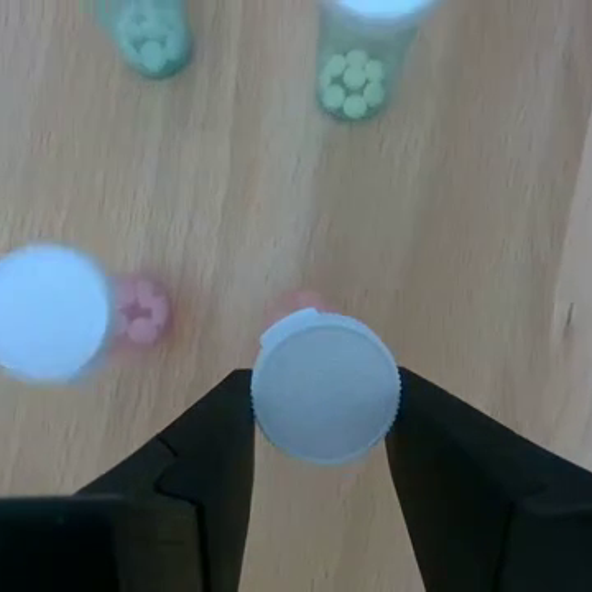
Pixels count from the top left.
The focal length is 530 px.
<question>If an ultrasonic sensor beside the lens pinged both, which echo would return last: the bottle at <137, 32> or the white cap at <326, 385>?</question>
<answer>the bottle</answer>
<question>Which arrow key, left or right, moves a cursor on this image from the bottle at <137, 32> toward the white cap at <326, 385>?</question>
<answer>right</answer>
<question>If a function returns true when its first argument is nearer the camera, does `check(the bottle at <137, 32>, the white cap at <326, 385>)` return true?</question>
<answer>no</answer>
<question>After a quarter turn clockwise of the image, which of the white cap at <326, 385> or the bottle at <137, 32> lies closer to the right edge?</question>
<answer>the bottle</answer>
<question>Suppose the image is rotated so its left edge becomes the top edge. Would the bottle at <137, 32> be below or above the white cap at <326, 385>?</question>
<answer>above</answer>
